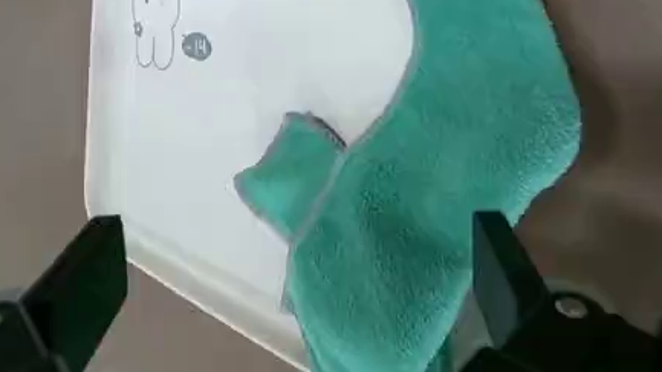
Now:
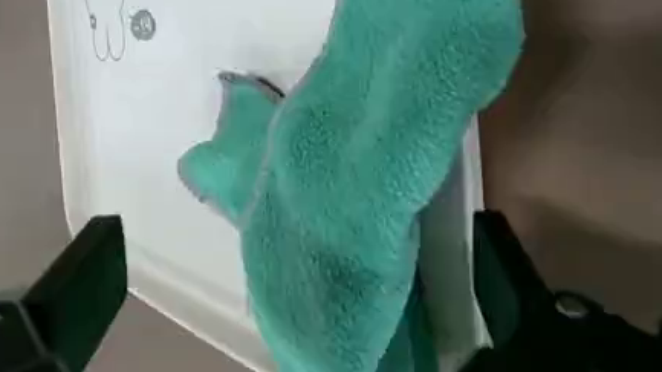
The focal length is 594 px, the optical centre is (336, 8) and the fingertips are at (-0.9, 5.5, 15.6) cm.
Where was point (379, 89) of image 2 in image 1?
[450, 163]
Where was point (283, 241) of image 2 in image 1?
[343, 263]
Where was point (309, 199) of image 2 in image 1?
[375, 236]
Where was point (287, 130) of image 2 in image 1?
[354, 176]
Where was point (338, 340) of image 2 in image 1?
[406, 349]
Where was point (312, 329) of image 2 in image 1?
[376, 338]
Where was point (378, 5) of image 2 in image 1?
[453, 94]
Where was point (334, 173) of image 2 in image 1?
[402, 220]
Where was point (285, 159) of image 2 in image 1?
[353, 199]
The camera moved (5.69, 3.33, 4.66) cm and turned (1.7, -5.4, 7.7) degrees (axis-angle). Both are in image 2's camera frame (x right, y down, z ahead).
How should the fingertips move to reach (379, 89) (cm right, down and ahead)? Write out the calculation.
In image 1: (450, 163)
Lens distortion: small
Without the rotation = (450, 163) rotated by (-1.7, 5.4, -7.7) degrees = (532, 165)
Disparity in x = 532 − 379 = 153 px
Pixels from centre = 532 − 336 = 196 px
Depth = (focal length × move right − pixels from centre × move ahead) ÷ disparity = (594 × 5.69 − 196 × 4.66) ÷ 153 = (3379.86 − 913.36) ÷ 153 = 2466.5 ÷ 153 = 16.1 cm
Right of the camera = (x − centre x) × depth ÷ focal length = (379 − 336) × 16.1 ÷ 594 = 1.2 cm
Down from the camera = (y − centre y) × depth ÷ focal length = (89 − 8) × 16.1 ÷ 594 = 2.2 cm
From the fingertips = (right, down, depth) − fingertips = (1.2, 2.2, 16.1) − (-0.9, 5.5, 15.6) = (2.1, -3.3, 0.5) cm
Is that point where the fingertips would close? no
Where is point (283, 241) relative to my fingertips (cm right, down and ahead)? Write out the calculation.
In image 1: (343, 263)
Lens distortion: small
Without the rotation = (343, 263) rotated by (-1.7, 5.4, -7.7) degrees = (436, 279)
Disparity in x = 436 − 283 = 153 px
Pixels from centre = 436 − 336 = 100 px
Depth = (focal length × move right − pixels from centre × move ahead) ÷ disparity = (594 × 5.69 − 100 × 4.66) ÷ 153 = (3379.86 − 466) ÷ 153 = 2913.86 ÷ 153 = 19.0 cm
Right of the camera = (x − centre x) × depth ÷ focal length = (283 − 336) × 19.0 ÷ 594 = -1.7 cm
Down from the camera = (y − centre y) × depth ÷ focal length = (241 − 8) × 19.0 ÷ 594 = 7.5 cm
From the fingertips = (right, down, depth) − fingertips = (-1.7, 7.5, 19.0) − (-0.9, 5.5, 15.6) = (-0.8, 2.0, 3.4) cm
Is that point where the fingertips would close? no
